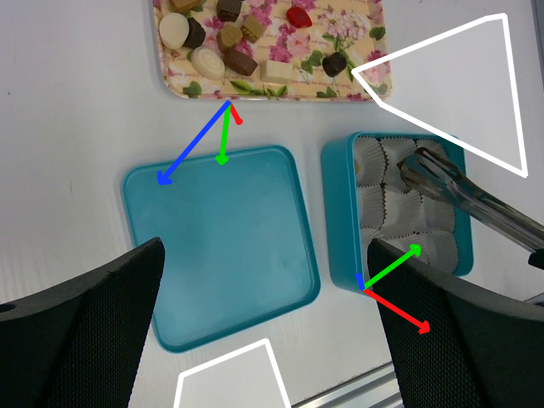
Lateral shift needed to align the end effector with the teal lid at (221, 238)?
left 2.0 inches

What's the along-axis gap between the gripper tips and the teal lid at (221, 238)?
4.7 inches

